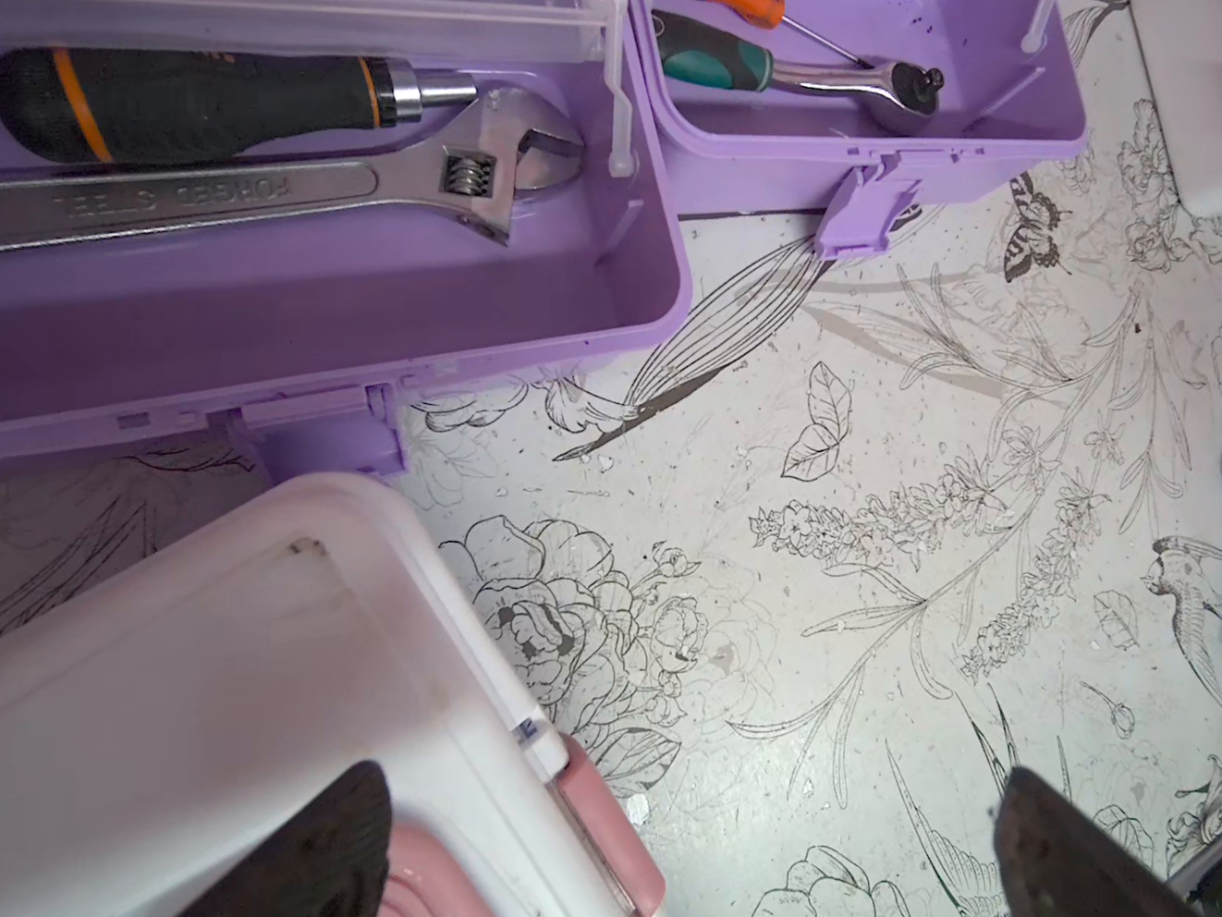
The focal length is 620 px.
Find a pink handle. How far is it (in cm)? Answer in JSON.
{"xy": [587, 793], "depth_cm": 18.8}
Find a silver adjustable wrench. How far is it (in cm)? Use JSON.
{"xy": [513, 146], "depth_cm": 27.8}
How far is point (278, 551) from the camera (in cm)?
12.9
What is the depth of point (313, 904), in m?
0.08
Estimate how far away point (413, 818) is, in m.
0.13
